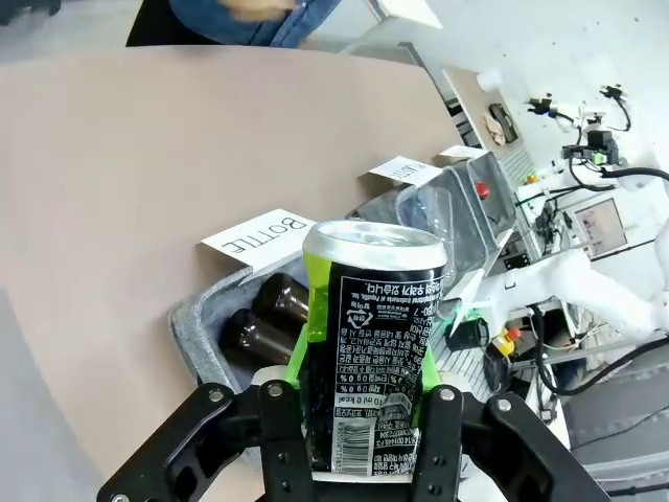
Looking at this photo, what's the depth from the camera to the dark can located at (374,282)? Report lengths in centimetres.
11.2 cm
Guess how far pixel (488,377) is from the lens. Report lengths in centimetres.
110.7 cm
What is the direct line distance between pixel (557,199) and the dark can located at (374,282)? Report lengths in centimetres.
300.1 cm
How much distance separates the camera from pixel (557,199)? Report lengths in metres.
2.544 m
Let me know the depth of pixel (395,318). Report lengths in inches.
4.5 in
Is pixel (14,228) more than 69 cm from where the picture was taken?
no
